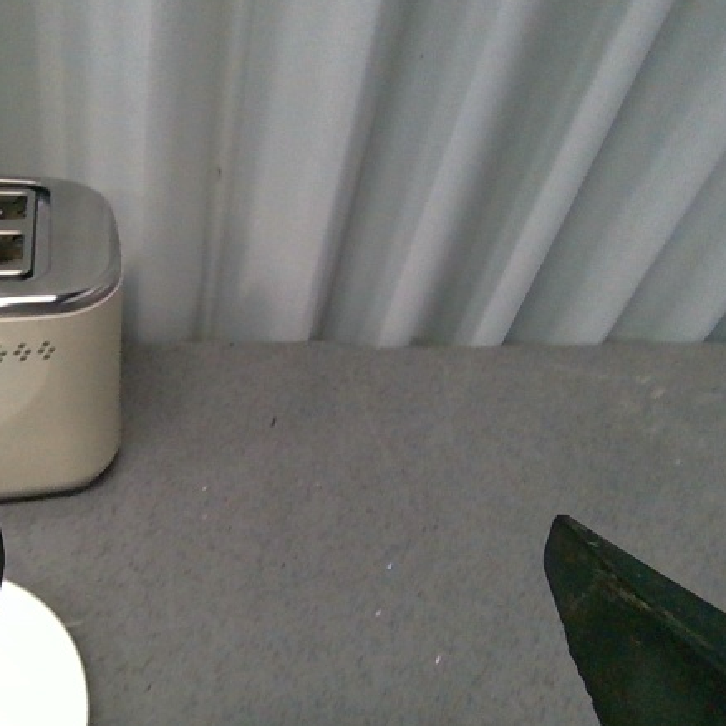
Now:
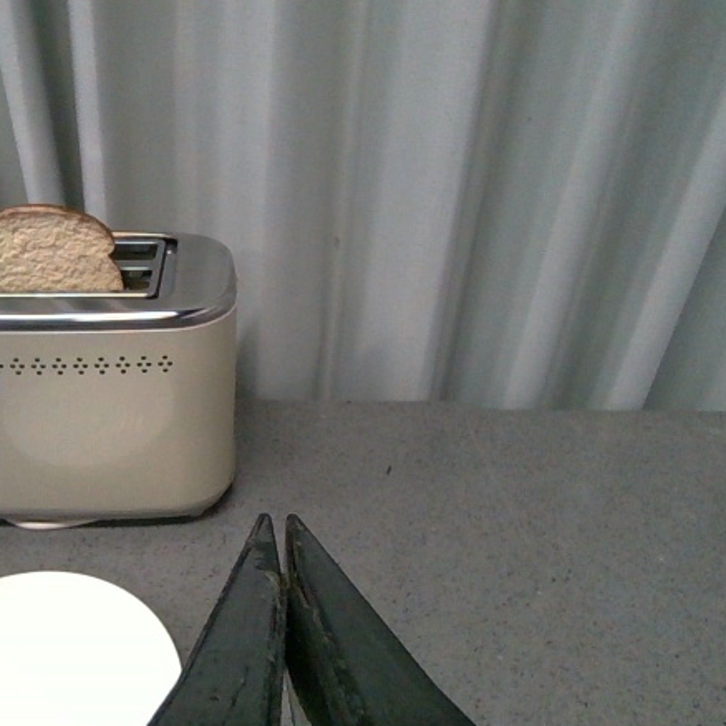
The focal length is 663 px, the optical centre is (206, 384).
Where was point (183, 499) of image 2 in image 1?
[67, 477]
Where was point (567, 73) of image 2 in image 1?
[462, 12]
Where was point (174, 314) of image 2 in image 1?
[54, 298]
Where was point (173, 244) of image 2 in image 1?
[44, 196]
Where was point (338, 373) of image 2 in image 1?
[220, 311]
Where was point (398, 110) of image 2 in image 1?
[290, 40]
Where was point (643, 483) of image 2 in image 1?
[500, 422]
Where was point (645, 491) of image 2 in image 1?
[501, 431]
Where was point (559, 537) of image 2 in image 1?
[428, 485]
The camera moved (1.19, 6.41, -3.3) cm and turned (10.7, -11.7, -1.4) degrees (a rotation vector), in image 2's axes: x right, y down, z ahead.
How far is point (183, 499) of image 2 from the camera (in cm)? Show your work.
Match in image 1: (67, 477)
Lens distortion: small
Corrected for the turn = (67, 477) rotated by (-10.7, 11.7, 1.4) degrees = (198, 603)
Parallax in y = 603 - 499 = 104 px
Pixels from centre = 603 - 384 = 219 px
Depth = (focal length * move down - pixels from centre * move ahead) / parallax = (663 * 6.41 - 219 * (-3.3)) / 104 = (4249.83 - (-722.7)) / 104 = 4972.53 / 104 = 47.8 cm
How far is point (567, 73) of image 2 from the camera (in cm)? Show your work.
Match in image 1: (462, 12)
Lens distortion: small
Corrected for the turn = (462, 12) rotated by (-10.7, 11.7, 1.4) degrees = (611, 140)
Parallax in y = 140 - 73 = 67 px
Pixels from centre = 140 - 384 = -244 px
Depth = (focal length * move down - pixels from centre * move ahead) / parallax = (663 * 6.41 - (-244) * (-3.3)) / 67 = (4249.83 - 805.2) / 67 = 3444.63 / 67 = 51.4 cm
